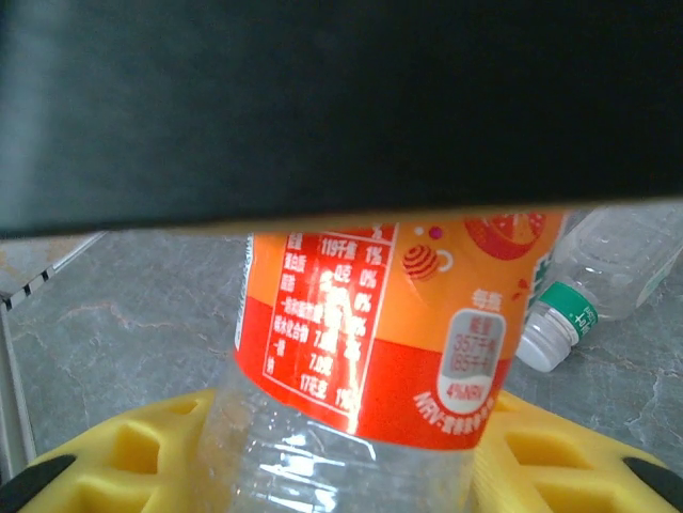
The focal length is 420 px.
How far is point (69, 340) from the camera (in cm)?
46.9
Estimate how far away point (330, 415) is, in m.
0.055
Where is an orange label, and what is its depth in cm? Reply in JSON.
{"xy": [382, 330], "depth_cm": 5.2}
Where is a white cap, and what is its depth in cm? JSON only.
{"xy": [546, 341], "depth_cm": 25.8}
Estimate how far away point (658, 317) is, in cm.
28.1
